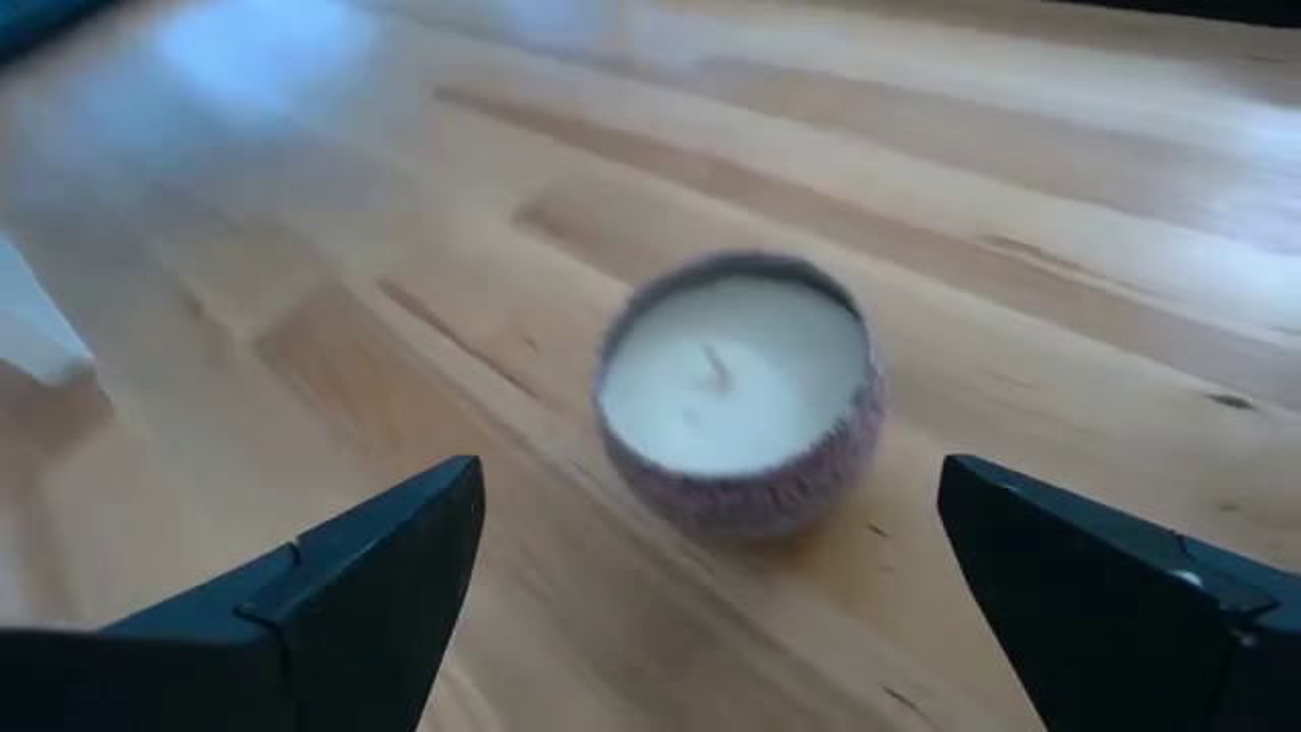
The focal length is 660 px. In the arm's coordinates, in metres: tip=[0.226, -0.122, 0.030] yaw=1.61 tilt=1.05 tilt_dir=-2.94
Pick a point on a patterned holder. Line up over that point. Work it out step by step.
Patterned holder: pixel (757, 505)
Spot straight below the gripper: (769, 579)
Gap right in the picture ≈ 0.002 m
Gap up in the picture ≈ 0.006 m
Picture right, in the arm's axes = (cos(yaw), sin(yaw)) = (cos(1.61), sin(1.61)) = (-0.039, 0.999)
Picture up, in the arm's axes = (-sin(yaw), cos(yaw)) = (-0.999, -0.039)
Move = gap right × picture right + gap up × picture up = 0.002 × (-0.039, 0.999) + 0.006 × (-0.999, -0.039) = (-0.006, 0.002) m
Target = tip + move = (0.226, -0.122) + (-0.006, 0.002) = (0.220, -0.120) m
Distance to move = √((-0.006)² + 0.002²) = 0.006 m
Lined up to begin with (within 0.02 m)? 0.006 < 0.02, so yes
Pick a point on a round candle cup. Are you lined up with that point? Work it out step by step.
Round candle cup: pixel (738, 375)
Spot straight below the gripper: (769, 579)
Gap right in the picture ≈ 0.001 m
Gap up in the picture ≈ 0.033 m
Picture right, in the arm's axes = (cos(yaw), sin(yaw)) = (cos(1.61), sin(1.61)) = (-0.039, 0.999)
Picture up, in the arm's axes = (-sin(yaw), cos(yaw)) = (-0.999, -0.039)
Move = gap right × picture right + gap up × picture up = 0.001 × (-0.039, 0.999) + 0.033 × (-0.999, -0.039) = (-0.033, 0.000) m
Target = tip + move = (0.226, -0.122) + (-0.033, 0.000) = (0.193, -0.122) m
Distance to move = √((-0.033)² + 0.000²) = 0.033 m
Lined up (within 0.02 m)? 0.033 ≥ 0.02, so no
